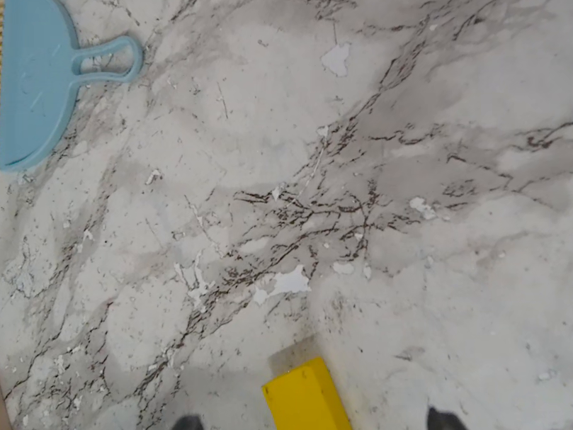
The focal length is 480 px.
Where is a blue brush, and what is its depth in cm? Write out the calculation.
Position in the image: (27, 58)
Edges: (51, 150), (58, 2)
Span in pixels = √((58 − 51)² + (150 − 2)²) = 148 px
Real span ≈ 9.3 cm
Depth = focal length × real span / span in pixels = 480 × 9.3 / 148 = 30.2 cm
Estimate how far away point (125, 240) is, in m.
0.289
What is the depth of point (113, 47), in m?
0.296
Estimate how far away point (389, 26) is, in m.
0.230
